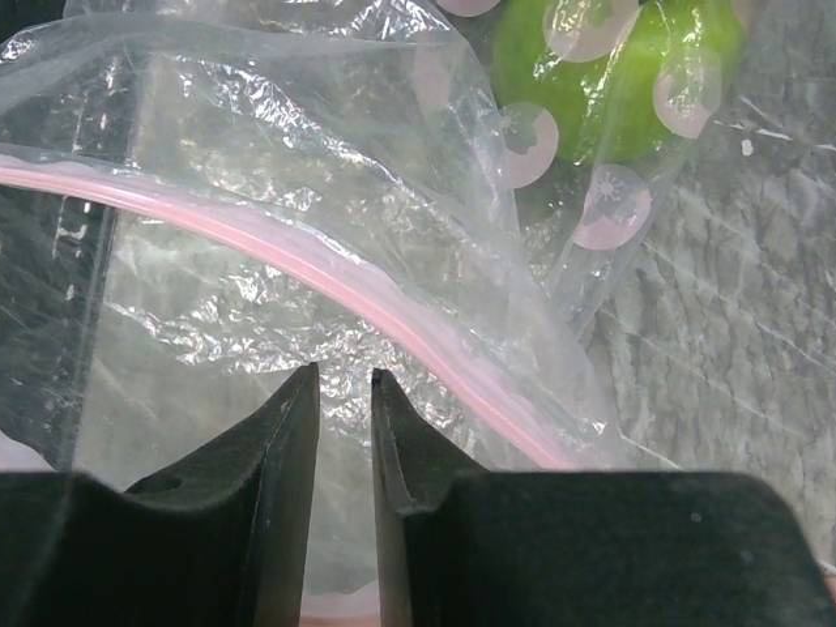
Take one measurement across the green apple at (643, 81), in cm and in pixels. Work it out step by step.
Actual size ≈ 7.4 cm
Edge pixels: (493, 81), (729, 81)
Size in the image = 729 − 493 = 236 px
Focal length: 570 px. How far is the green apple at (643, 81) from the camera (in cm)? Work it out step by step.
Distance from the camera = focal length × actual size ÷ size in the image = 570 × 7.4 ÷ 236 = 17.9 cm
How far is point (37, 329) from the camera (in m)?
0.20
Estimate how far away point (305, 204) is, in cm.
19.5
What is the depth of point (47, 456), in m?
0.20
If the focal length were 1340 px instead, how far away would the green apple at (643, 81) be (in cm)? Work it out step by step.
Distance from the camera = focal length × actual size ÷ size in the image = 1340 × 7.4 ÷ 236 = 42.0 cm
